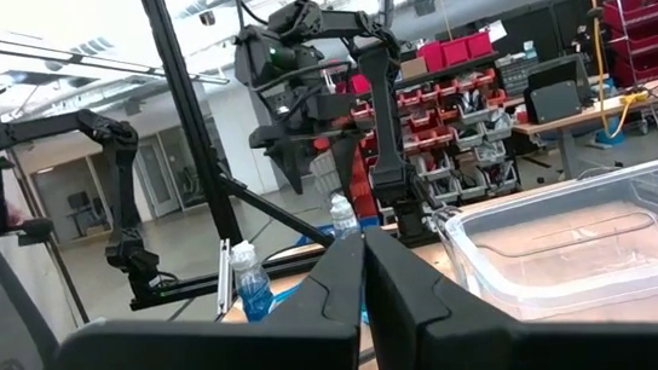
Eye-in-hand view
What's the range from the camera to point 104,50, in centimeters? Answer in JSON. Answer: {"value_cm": 421.7}
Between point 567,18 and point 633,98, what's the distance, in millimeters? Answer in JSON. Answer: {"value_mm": 2864}
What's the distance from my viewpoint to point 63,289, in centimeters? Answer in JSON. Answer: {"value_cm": 252.7}
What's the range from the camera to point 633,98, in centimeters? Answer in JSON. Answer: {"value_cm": 204.8}
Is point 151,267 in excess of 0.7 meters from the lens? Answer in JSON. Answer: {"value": true}
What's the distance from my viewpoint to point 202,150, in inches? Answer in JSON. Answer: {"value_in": 30.5}
